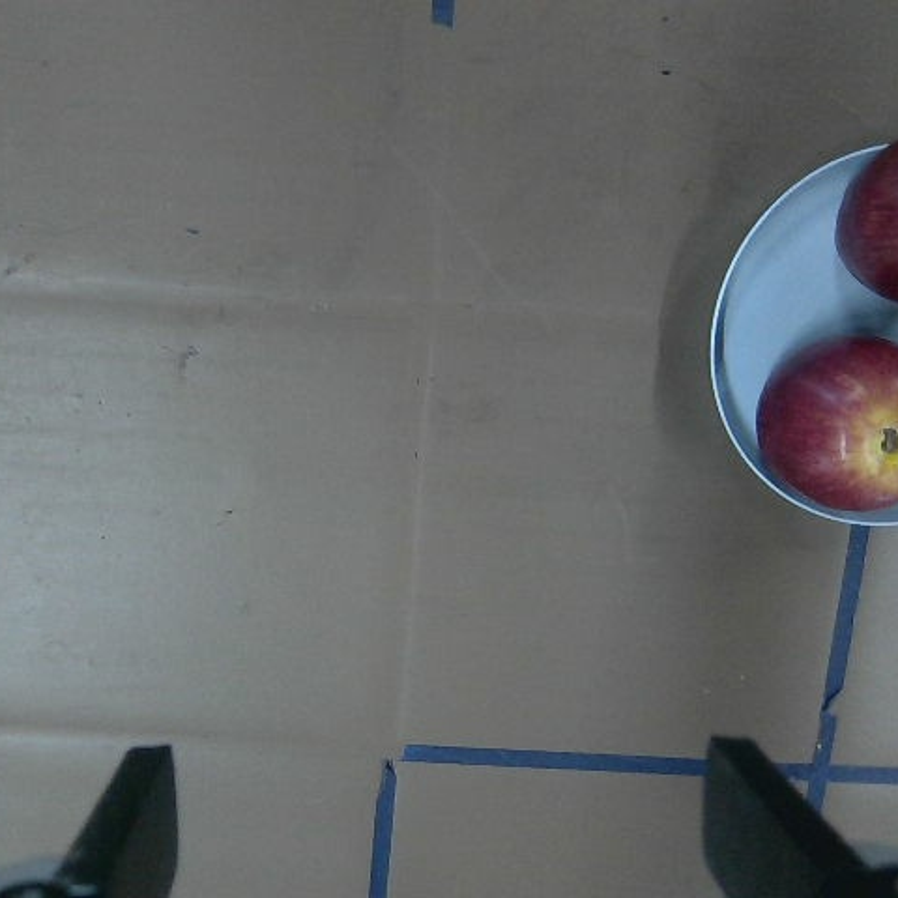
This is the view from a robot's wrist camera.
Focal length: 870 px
Question: Distance between end-effector fingertips and the apple @ x=859, y=420 (mm)?
Answer: roughly 298 millimeters

Question: In the image from the wrist camera, what shift lines the gripper up on the plate @ x=788, y=290 (mm)?
Answer: It needs 190 millimeters to the right and 108 millimeters up.

Question: How much does the wrist need to advance for the fingertips to be even with the plate @ x=788, y=290 (mm)?
Answer: 279 millimeters in the pointing direction.

